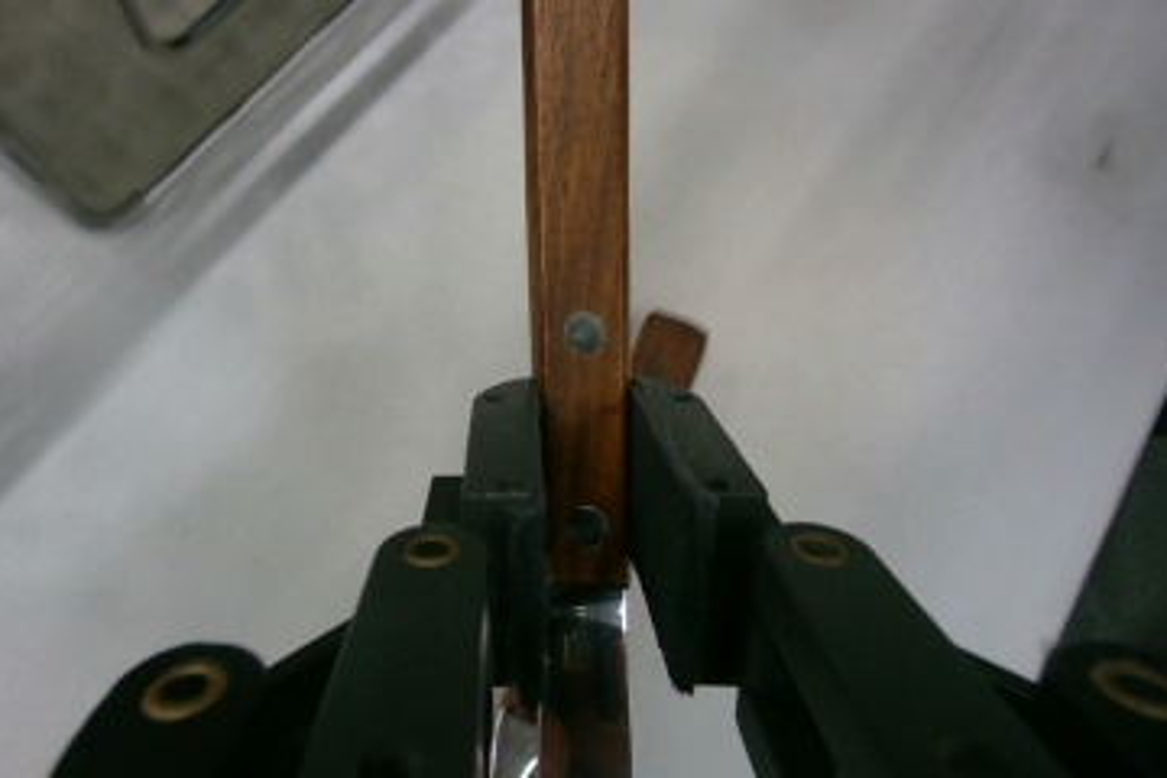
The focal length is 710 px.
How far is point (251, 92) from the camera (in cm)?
18.0
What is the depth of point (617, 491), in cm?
8.8
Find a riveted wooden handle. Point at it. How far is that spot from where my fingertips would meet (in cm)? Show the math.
Where the fingertips would meet: pixel (584, 436), depth: about 11.4 cm
Riveted wooden handle: pixel (568, 228), depth: about 8.6 cm
Forward = object depth - fingertip depth = 8.6 - 11.4 = -2.8 cm
Right of the fingertips: about -0.4 cm
Down from the fingertips: about -2.7 cm
Straight-line distance = sqrt(forward^2 + right^2 + down^2) = sqrt((-2.8)^2 + (-0.4)^2 + (-2.7)^2) = 3.9 cm
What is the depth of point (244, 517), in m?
0.157
